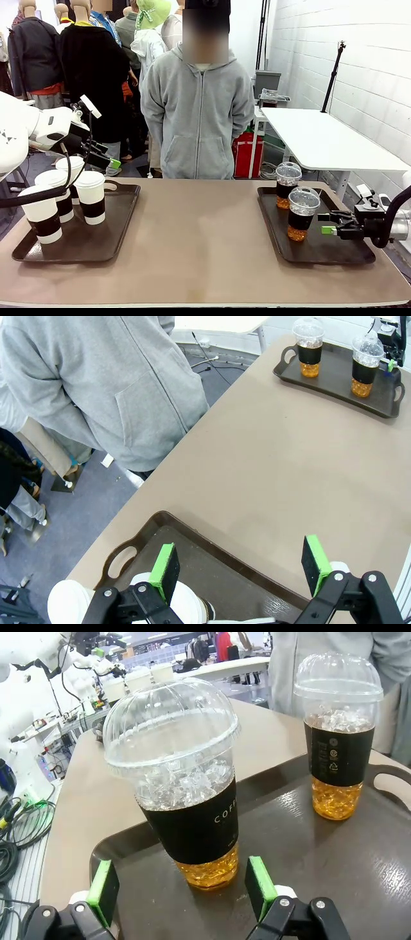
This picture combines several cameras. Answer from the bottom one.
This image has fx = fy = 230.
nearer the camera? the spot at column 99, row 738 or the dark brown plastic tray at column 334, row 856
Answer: The dark brown plastic tray at column 334, row 856
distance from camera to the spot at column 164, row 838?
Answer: 6.4 inches
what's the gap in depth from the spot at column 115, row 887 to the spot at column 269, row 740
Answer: 13.4 inches
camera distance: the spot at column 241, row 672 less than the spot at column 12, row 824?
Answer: No
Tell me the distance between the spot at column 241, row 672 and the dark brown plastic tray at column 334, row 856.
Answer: 85.7 inches
